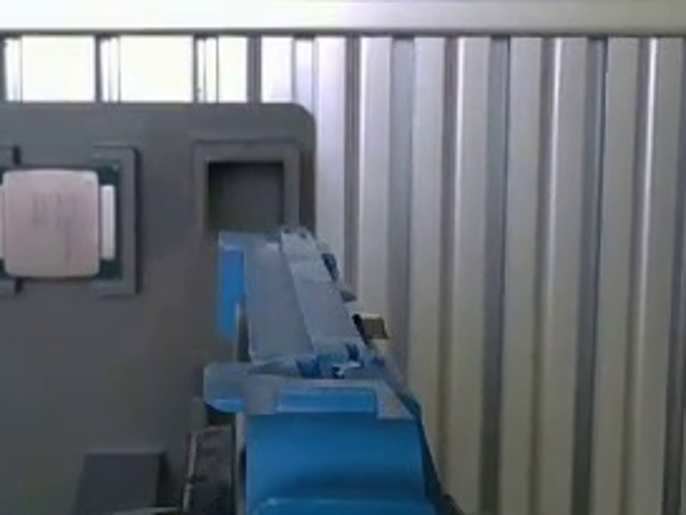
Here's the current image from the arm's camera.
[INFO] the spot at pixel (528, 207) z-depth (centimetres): 42
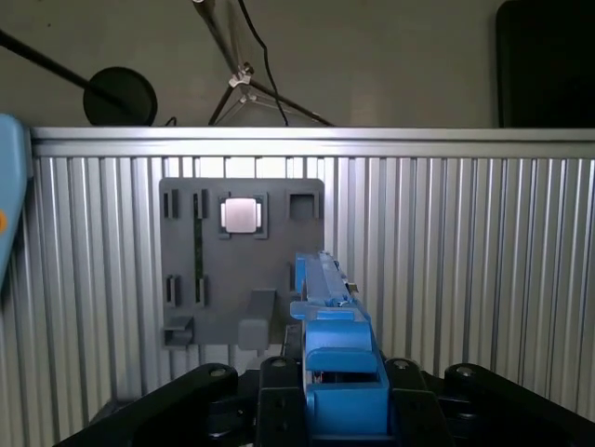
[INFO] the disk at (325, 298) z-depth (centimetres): 15
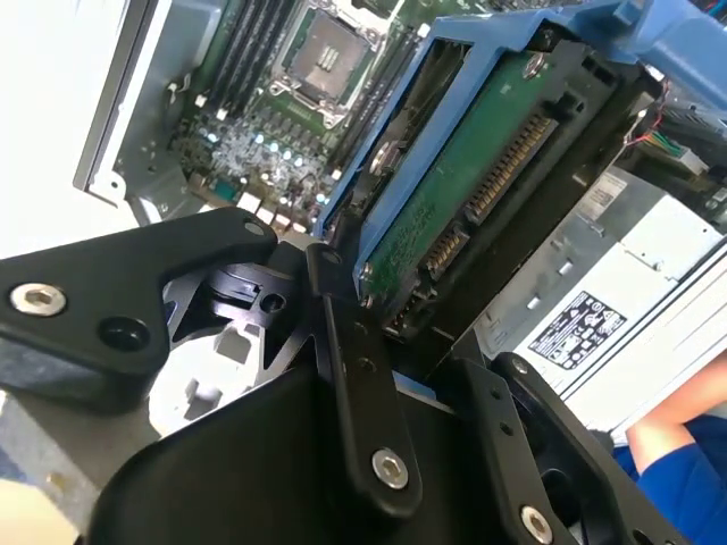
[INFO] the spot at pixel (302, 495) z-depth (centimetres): 6
